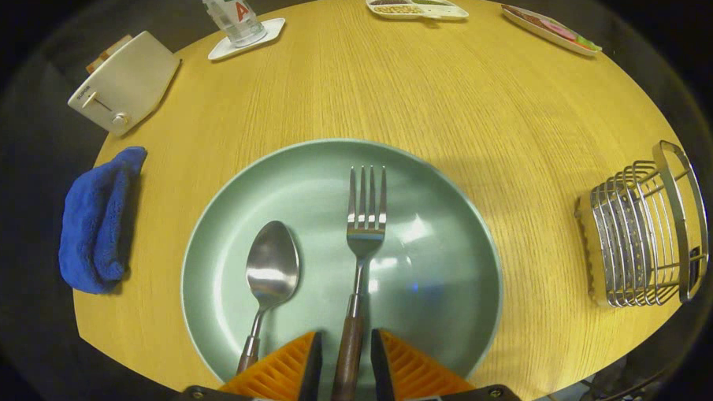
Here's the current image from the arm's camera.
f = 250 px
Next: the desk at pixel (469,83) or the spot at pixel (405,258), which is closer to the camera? Out of the desk at pixel (469,83) and the spot at pixel (405,258), closest to the camera is the spot at pixel (405,258).
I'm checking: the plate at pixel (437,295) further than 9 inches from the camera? no
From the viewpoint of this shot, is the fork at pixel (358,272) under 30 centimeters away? yes
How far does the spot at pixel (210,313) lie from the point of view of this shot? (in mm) The depth of the spot at pixel (210,313) is 144 millimeters.
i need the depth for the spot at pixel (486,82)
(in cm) The depth of the spot at pixel (486,82) is 20.3 centimeters.
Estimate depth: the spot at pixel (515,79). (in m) The spot at pixel (515,79) is at a depth of 0.200 meters.
